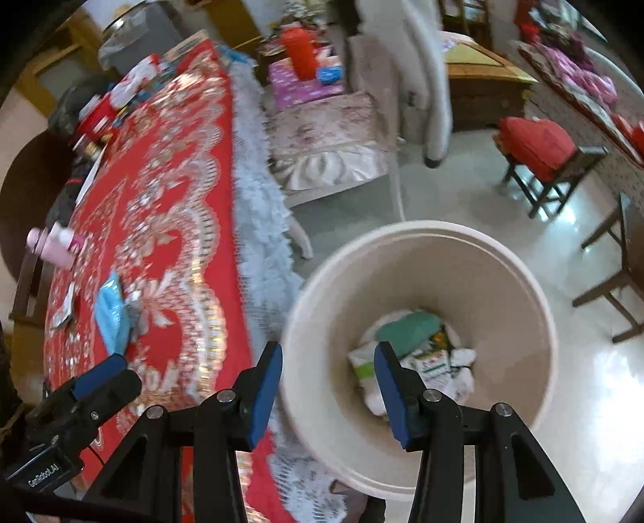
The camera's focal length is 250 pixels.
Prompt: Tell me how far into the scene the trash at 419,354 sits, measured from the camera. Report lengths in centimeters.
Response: 37.9 centimeters

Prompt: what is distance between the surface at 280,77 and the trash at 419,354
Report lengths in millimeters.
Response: 1471 millimeters

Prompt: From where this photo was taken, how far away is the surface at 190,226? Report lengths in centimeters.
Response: 24.5 centimeters

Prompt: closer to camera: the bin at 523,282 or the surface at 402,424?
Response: the surface at 402,424

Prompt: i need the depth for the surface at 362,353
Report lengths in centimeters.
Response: 38.5 centimeters

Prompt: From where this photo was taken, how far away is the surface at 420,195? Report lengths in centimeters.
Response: 102.2 centimeters

